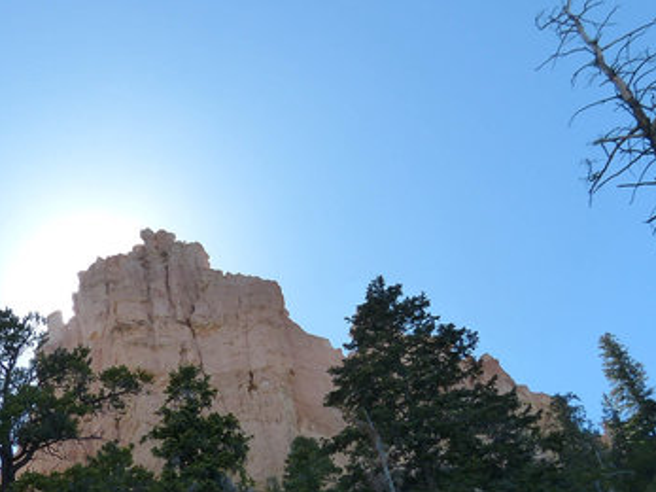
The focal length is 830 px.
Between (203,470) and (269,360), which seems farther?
(269,360)

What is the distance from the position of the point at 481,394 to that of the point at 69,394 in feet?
61.9

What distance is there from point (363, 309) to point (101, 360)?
48.4 meters

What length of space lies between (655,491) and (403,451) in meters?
11.7

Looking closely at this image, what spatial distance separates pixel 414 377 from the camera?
30.7 meters

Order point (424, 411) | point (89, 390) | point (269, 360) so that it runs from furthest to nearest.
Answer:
point (269, 360) → point (424, 411) → point (89, 390)

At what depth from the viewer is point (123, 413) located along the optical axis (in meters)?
18.1

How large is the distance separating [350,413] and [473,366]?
332 inches

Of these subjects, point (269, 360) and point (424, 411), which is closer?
point (424, 411)

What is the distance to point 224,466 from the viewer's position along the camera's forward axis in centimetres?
2160

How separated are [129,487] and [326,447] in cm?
1371

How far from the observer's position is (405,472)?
2785 cm

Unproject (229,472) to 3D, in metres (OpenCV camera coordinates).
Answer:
(-2.80, 6.47, 22.95)

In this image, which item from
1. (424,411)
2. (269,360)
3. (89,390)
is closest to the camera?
(89,390)

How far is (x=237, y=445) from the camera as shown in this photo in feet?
74.7

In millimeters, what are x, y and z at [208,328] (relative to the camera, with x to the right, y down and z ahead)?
(-11443, 8125, 78395)

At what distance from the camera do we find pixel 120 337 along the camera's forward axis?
75.7m

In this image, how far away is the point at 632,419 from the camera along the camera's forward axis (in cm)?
5022

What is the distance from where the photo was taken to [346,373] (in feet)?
99.3

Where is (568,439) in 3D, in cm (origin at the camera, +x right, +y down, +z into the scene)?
(1001, 829, 3515)

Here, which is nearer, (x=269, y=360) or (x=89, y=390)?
(x=89, y=390)

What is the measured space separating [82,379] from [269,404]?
55.9m

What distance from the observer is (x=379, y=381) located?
29.9m
